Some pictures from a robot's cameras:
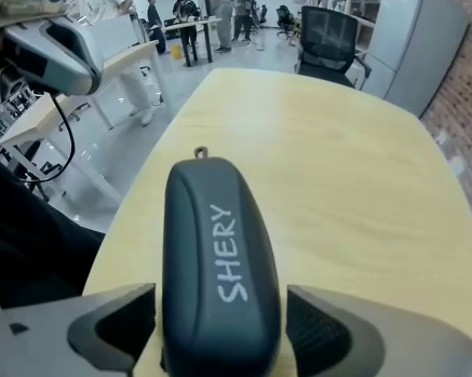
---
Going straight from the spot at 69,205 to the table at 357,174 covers 170 cm.
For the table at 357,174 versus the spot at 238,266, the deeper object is the table at 357,174.
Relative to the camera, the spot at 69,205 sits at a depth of 95 cm.
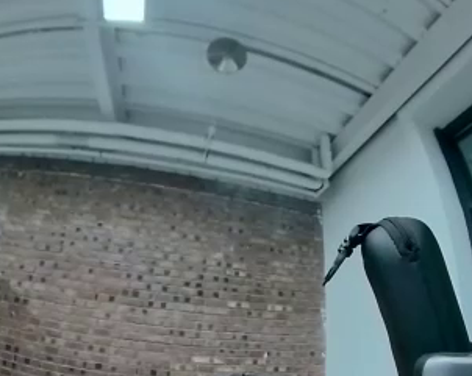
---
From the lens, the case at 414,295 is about 12 cm away.
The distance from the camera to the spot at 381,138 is 162 cm.
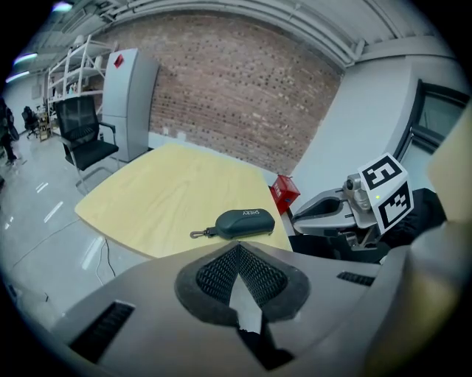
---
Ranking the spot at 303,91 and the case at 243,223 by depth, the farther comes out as the spot at 303,91.
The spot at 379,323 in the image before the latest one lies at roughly 112 cm from the camera.
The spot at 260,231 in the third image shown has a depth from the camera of 25 cm.
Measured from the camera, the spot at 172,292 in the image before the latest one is 148 cm away.
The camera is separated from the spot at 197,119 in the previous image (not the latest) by 201 cm.
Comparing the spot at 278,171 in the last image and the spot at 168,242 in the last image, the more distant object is the spot at 278,171 in the last image.
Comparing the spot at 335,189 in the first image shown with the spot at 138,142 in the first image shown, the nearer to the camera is the spot at 335,189 in the first image shown.
